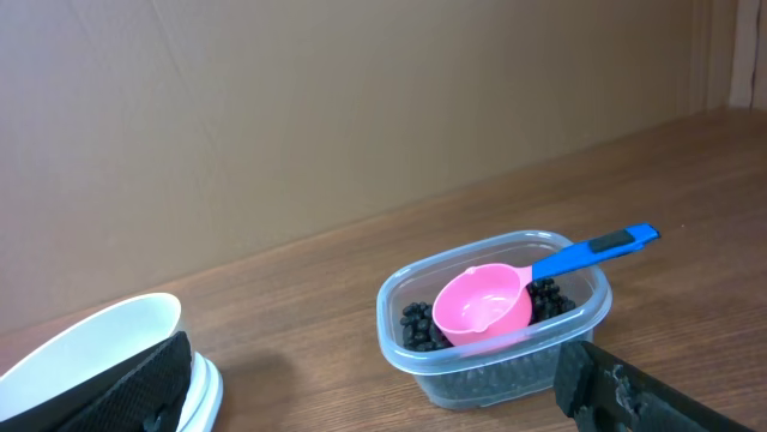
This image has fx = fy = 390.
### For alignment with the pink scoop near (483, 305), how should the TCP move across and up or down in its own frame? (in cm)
right: 8, then down: 12

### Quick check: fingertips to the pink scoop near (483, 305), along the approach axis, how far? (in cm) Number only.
18

